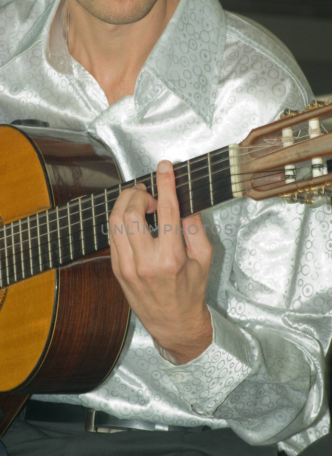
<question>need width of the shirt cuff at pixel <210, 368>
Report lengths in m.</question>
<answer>Approximately 0.089 m.</answer>
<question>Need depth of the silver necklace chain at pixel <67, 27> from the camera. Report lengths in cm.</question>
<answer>I'd estimate 95.2 cm.</answer>
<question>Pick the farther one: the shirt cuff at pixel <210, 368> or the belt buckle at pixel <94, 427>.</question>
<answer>The belt buckle is further away.</answer>
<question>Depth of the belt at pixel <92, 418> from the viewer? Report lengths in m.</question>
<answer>That's 0.848 m.</answer>
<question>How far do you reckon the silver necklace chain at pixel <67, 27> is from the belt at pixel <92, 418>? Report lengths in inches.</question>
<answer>It comes to 18.6 in.</answer>
